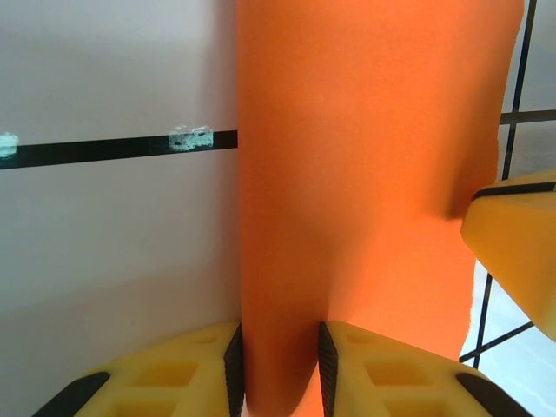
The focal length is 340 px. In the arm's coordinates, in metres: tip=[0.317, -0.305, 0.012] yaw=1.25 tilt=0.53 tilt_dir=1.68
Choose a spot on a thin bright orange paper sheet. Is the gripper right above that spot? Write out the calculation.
Thin bright orange paper sheet: pixel (371, 97)
Where the gripper would land: (281, 335)
Error right in the image ≈ 0.023 m
Error up in the image ≈ 0.063 m
Image right, in the arm's axes = (cos(yaw), sin(yaw)) = (cos(1.25), sin(1.25)) = (0.315, 0.949)
Image up, in the arm's axes = (-sin(yaw), cos(yaw)) = (-0.949, 0.315)
Move = error right × image right + error up × image up = 0.023 × (0.315, 0.949) + 0.063 × (-0.949, 0.315) = (-0.053, 0.042) m
Target = tip + move = (0.317, -0.305) + (-0.053, 0.042) = (0.264, -0.263) m
Length of the move = √((-0.053)² + 0.042²) = 0.068 m
Lined up (within 0.02 m)? 0.068 ≥ 0.02, so no
